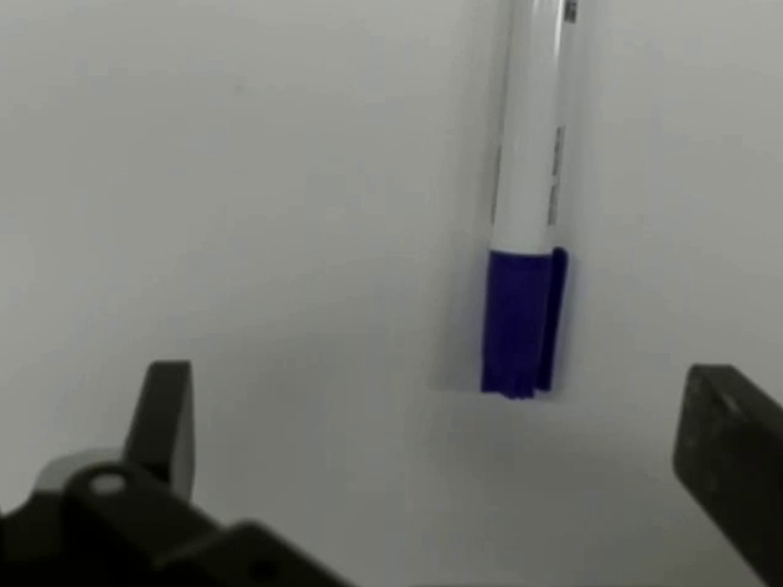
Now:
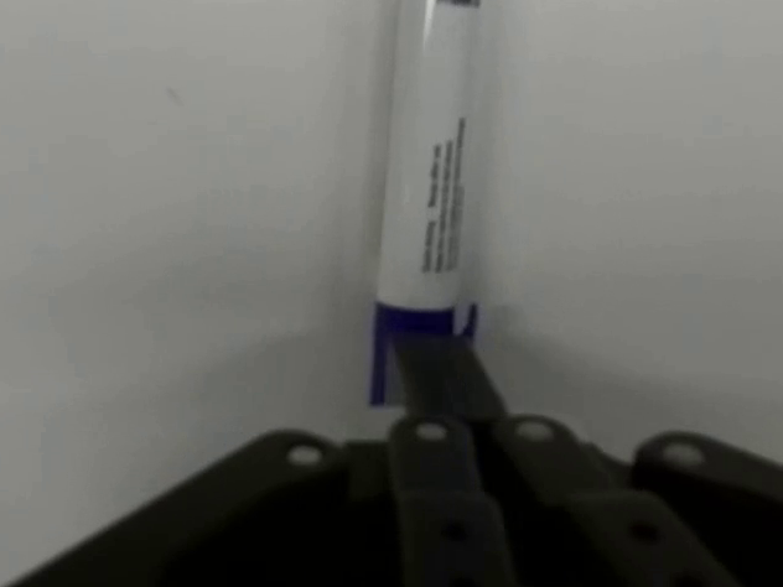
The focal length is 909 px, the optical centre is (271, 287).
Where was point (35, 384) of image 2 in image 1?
[107, 294]
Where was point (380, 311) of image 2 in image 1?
moved
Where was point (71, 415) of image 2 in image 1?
[130, 321]
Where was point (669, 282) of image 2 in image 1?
[600, 277]
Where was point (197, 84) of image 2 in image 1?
[255, 83]
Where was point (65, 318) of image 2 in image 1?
[135, 247]
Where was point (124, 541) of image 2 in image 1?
on the gripper
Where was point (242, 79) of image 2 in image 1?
[289, 83]
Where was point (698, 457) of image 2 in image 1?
on the gripper
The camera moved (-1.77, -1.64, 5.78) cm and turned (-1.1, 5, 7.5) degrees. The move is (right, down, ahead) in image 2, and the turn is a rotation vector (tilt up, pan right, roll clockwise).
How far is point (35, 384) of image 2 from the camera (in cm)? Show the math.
Match in image 1: (107, 294)
Lens distortion: small
Corrected for the turn = (107, 294) rotated by (1.1, -5, -7.5) degrees = (25, 304)
Parallax in y = 304 - 384 = -80 px
Pixels from centre = 304 - 287 = 17 px
Depth = (focal length * move down - pixels from centre * move ahead) / parallax = (909 * (-1.64) - 17 * 5.78) / (-80) = (-1490.76 - 98.26) / (-80) = -1589.02 / (-80) = 19.9 cm
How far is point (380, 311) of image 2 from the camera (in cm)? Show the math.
Match in image 1: it moved, so can't triangulate
Estimated depth: about 18.4 cm
